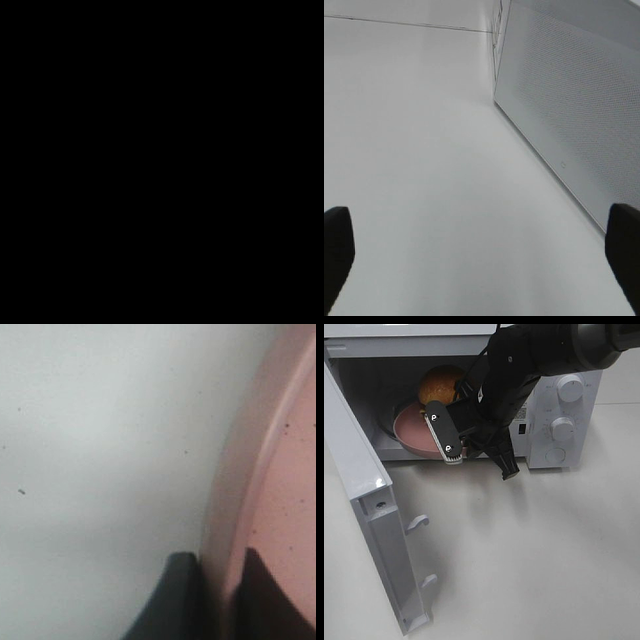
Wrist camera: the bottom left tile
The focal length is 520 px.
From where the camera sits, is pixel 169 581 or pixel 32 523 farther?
pixel 32 523

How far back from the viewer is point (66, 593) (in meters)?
0.18

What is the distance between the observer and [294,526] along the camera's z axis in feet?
0.45

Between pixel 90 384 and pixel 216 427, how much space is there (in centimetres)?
5.0

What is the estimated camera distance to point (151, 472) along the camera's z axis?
18.1 centimetres

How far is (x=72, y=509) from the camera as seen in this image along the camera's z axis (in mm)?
171

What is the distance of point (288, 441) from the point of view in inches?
5.09

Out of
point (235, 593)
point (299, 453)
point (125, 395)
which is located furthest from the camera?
point (125, 395)

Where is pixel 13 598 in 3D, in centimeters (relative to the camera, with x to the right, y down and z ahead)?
(-4.5, 3.6, 17.2)

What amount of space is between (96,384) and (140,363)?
16 mm

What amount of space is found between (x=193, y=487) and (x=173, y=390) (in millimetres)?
37

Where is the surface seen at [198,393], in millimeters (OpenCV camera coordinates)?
(14, -31, 181)

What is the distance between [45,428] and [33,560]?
4.2 centimetres

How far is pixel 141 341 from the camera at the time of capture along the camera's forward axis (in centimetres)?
16.6

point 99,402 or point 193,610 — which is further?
point 99,402

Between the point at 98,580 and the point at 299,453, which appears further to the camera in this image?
the point at 98,580

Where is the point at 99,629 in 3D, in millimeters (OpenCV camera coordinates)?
(-20, 51, 190)

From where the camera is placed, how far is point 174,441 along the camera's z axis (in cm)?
18.3

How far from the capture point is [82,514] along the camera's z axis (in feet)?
0.57

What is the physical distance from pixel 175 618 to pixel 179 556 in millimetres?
28

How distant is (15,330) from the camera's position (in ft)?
0.49

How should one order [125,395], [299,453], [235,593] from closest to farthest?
[235,593], [299,453], [125,395]

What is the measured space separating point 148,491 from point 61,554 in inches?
1.38
